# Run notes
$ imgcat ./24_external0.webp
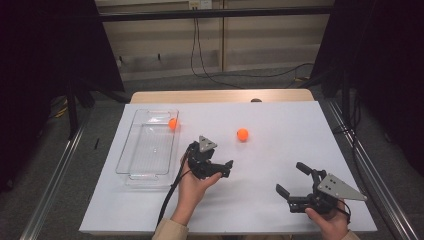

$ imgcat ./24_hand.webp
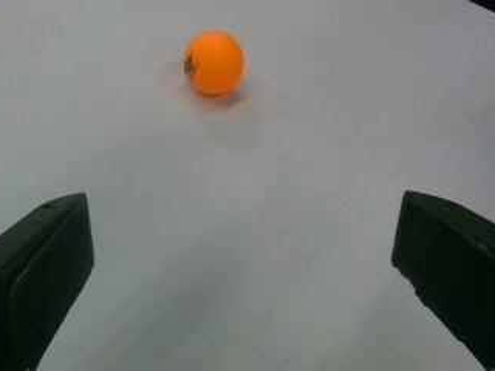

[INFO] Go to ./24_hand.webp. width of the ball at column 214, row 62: 3.7 cm
